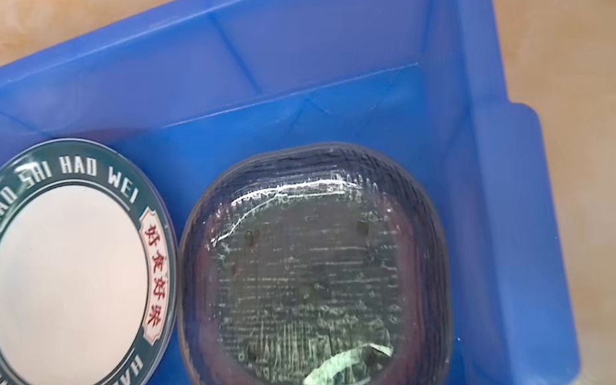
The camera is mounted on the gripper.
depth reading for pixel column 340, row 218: 24.8cm
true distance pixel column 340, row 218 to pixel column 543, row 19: 14.6cm
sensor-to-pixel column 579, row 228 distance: 25.5cm
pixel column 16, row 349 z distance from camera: 26.9cm
